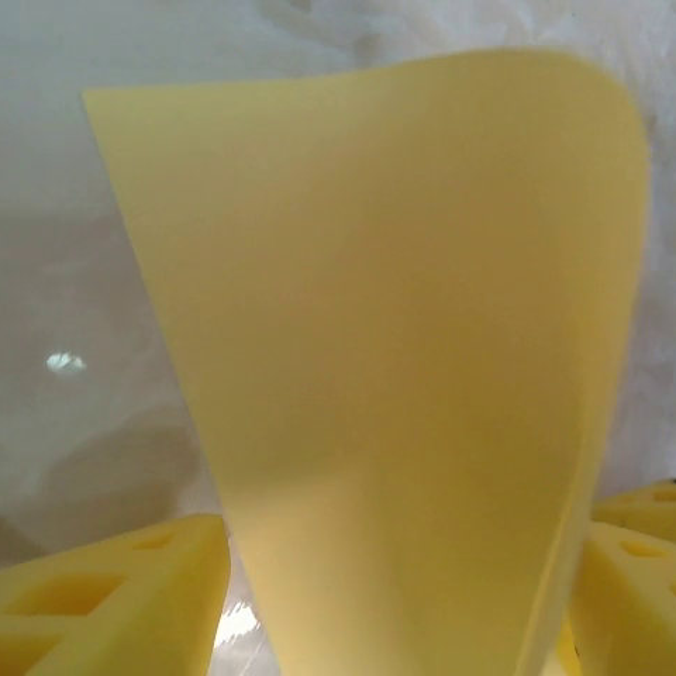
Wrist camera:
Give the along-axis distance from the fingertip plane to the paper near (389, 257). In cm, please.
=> 5.8 cm.
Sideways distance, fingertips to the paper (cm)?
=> 0.2 cm left.
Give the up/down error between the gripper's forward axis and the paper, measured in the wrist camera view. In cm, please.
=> 3.3 cm up.
